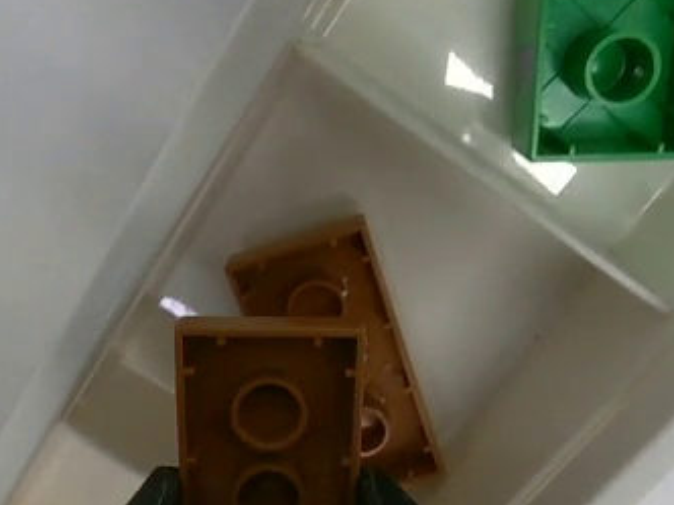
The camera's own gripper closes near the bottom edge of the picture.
(1) Tell me whether the green lego at column 618, row 45 is left or right of the end effector. Return JSON.
Solution: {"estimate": "right"}
(2) What's the along-axis gap between the gripper tips and the green lego at column 618, row 45 (m)? Return JSON.
Solution: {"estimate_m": 0.057}
